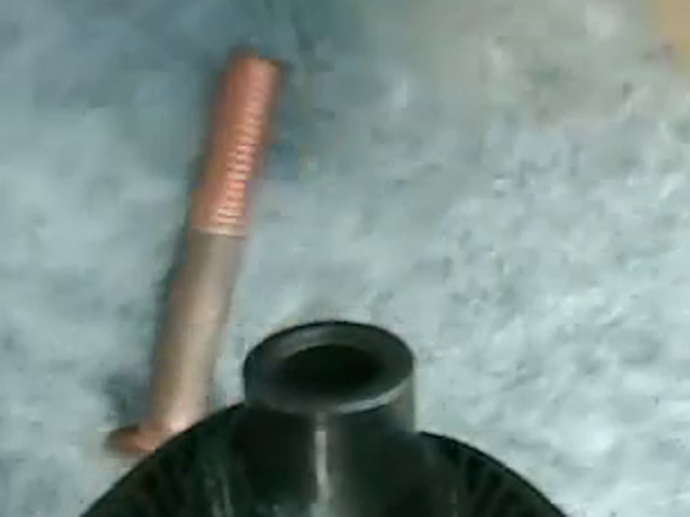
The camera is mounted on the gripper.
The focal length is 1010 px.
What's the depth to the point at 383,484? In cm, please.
10.6 cm.
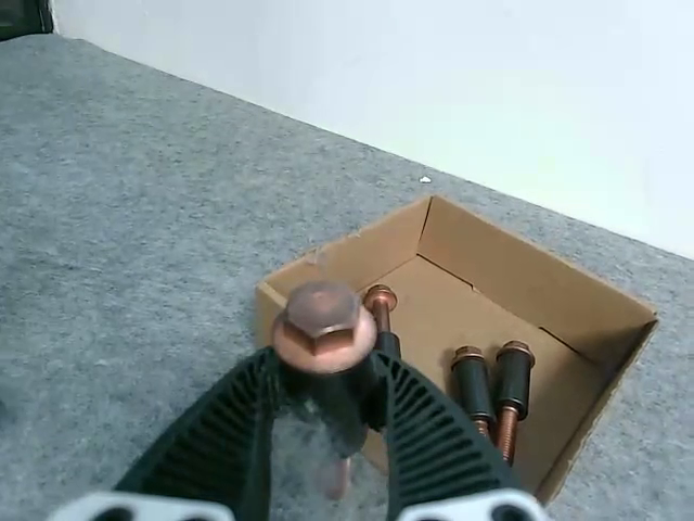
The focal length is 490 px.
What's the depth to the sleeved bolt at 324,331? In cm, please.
9.6 cm.
